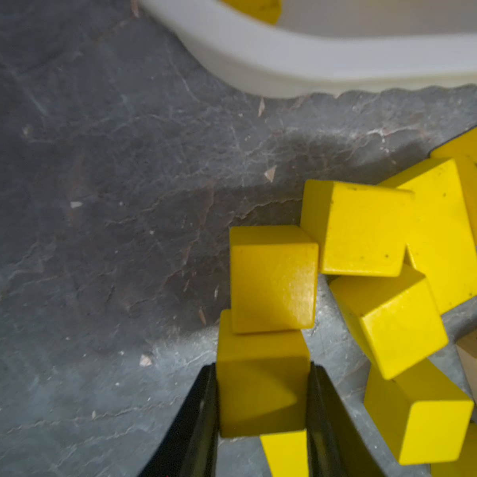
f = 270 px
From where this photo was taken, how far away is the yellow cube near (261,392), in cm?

8 cm

